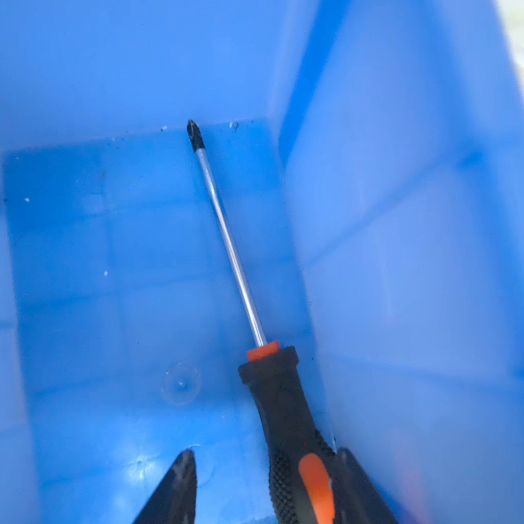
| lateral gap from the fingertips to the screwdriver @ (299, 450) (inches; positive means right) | 0.5 |
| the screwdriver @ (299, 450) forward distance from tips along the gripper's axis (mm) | 22 |
